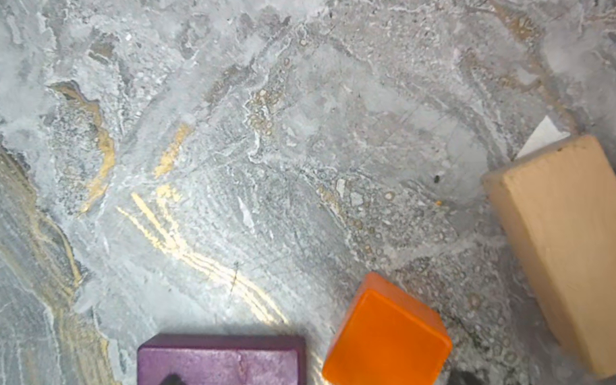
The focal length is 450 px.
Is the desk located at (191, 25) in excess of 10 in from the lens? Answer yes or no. No
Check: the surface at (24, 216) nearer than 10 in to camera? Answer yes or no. Yes
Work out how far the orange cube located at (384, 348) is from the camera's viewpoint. 5.5 in
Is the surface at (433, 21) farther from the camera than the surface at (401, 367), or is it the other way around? The surface at (433, 21)
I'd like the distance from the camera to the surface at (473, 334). 6.4 in
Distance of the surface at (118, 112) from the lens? 7.3 in
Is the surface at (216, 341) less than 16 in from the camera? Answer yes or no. Yes
